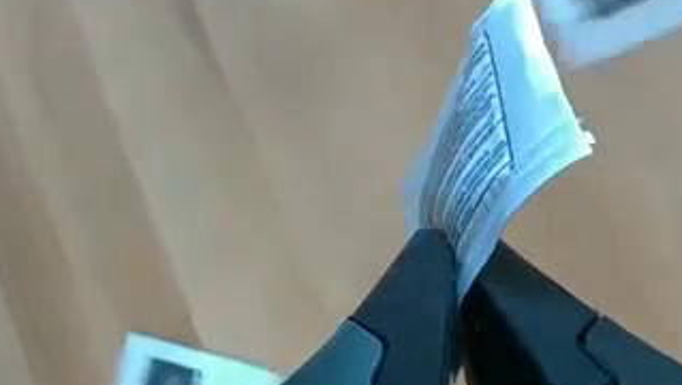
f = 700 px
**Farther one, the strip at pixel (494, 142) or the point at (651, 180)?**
the point at (651, 180)

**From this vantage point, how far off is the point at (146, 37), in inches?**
9 inches

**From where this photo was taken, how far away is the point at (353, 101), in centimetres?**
19 centimetres

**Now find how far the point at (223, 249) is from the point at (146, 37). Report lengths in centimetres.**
7 centimetres

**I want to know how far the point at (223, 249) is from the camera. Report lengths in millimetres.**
216 millimetres

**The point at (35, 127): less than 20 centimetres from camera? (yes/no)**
no

